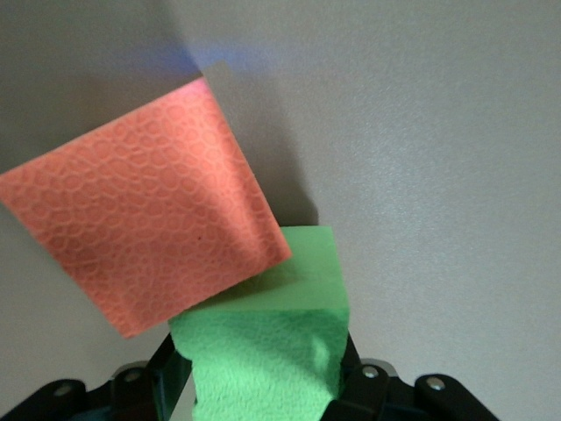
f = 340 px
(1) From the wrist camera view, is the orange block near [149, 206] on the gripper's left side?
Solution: yep
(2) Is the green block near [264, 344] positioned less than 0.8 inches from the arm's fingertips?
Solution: nope
